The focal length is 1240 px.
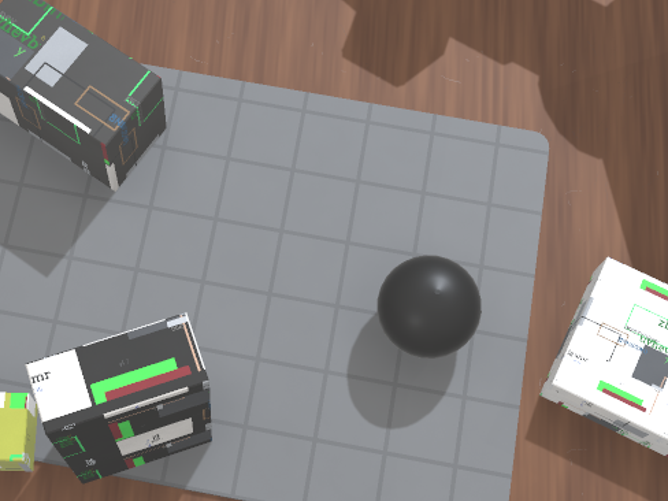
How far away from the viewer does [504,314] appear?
845mm

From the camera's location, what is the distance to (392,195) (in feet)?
2.842

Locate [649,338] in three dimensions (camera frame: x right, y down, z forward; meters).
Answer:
(0.202, 0.057, 0.815)

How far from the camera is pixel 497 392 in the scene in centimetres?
82.7

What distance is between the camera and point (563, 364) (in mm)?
804

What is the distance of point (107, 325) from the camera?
2.686 ft

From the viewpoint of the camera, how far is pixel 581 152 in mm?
892

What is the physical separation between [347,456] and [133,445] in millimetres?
152

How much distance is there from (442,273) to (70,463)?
0.257 metres

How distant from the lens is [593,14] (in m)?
0.929

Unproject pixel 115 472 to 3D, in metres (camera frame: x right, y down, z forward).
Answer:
(-0.140, 0.143, 0.785)

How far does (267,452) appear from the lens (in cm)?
80.1

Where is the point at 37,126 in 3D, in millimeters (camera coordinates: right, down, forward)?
(-202, -85, 831)

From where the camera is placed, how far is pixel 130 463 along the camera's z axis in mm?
772
